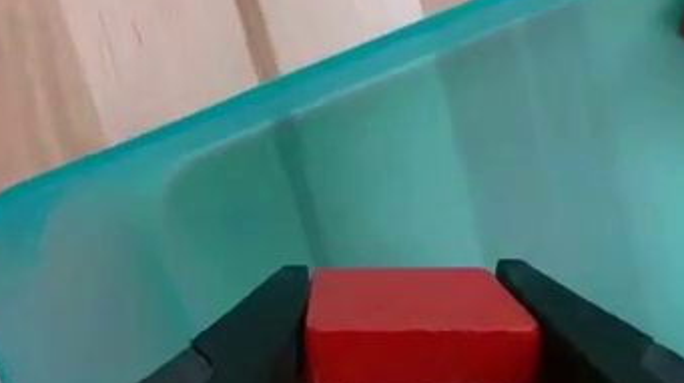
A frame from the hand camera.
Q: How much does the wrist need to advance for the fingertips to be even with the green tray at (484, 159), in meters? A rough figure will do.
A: about 0.06 meters
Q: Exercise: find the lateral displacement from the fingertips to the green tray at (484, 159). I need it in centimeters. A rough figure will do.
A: 3 centimeters to the right
